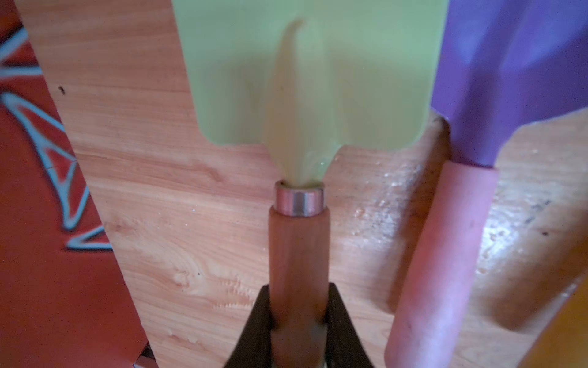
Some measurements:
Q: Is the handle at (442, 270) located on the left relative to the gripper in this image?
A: No.
